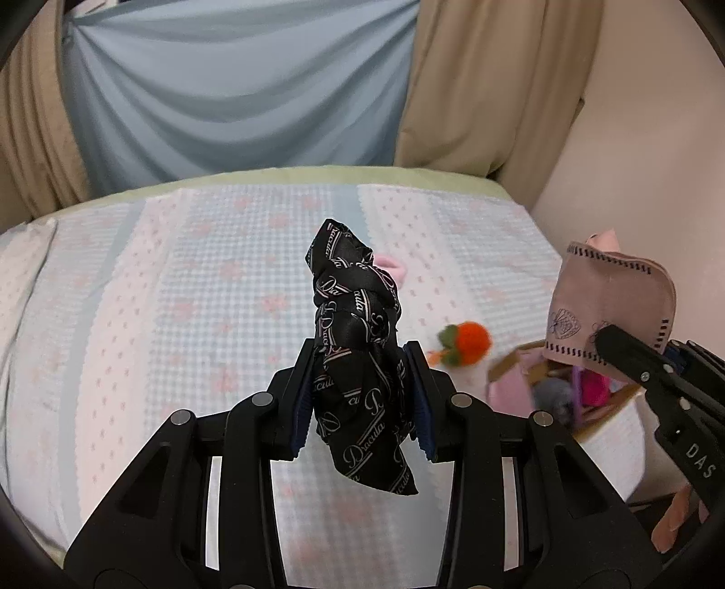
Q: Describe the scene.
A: A black gripper is positioned over a bed with a pale patchwork-style cover, with a black cloth item bearing white lettering between its fingers. An orange fluffy ball with green on it lies nearby, and a box of soft, colourful items sits on the right. Beige curtains and a blue cloth hang behind the bed.
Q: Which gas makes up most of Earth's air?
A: Nitrogen
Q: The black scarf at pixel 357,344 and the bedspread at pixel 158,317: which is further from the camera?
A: bedspread
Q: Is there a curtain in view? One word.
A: Yes
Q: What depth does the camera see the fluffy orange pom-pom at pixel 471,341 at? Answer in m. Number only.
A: 0.415
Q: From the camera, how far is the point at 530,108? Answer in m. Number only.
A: 0.622
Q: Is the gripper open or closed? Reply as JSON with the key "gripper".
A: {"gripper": "open"}
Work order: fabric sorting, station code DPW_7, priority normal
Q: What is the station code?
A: The station code is DPW_7.
